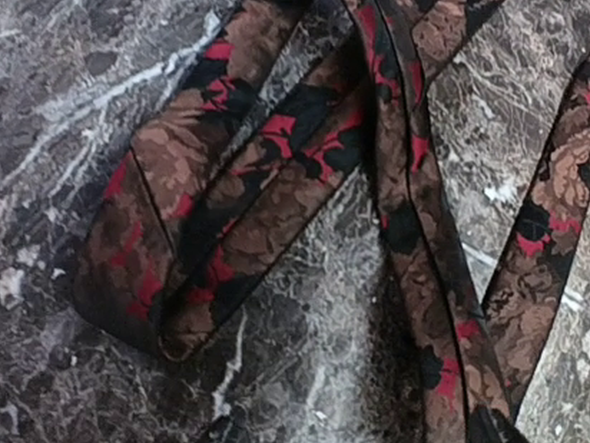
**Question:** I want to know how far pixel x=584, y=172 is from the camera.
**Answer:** Estimated at 22 cm.

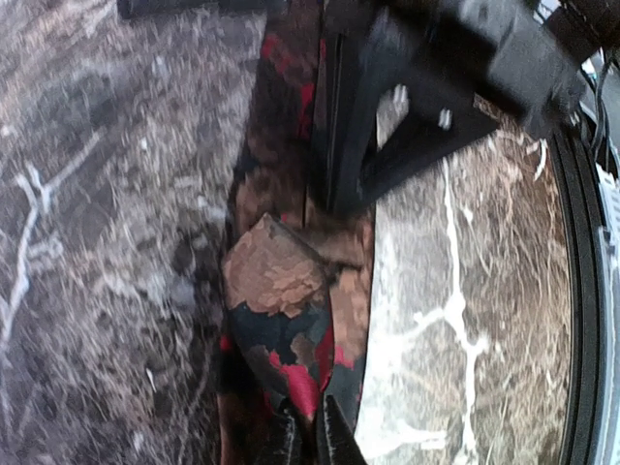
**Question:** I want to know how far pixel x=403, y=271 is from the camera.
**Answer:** Estimated at 16 cm.

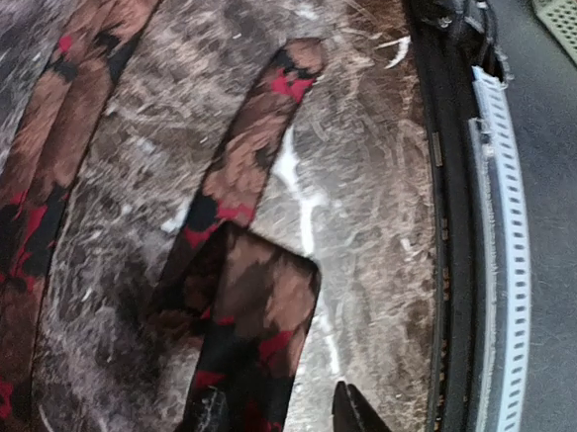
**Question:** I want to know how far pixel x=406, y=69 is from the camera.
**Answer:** Estimated at 25 cm.

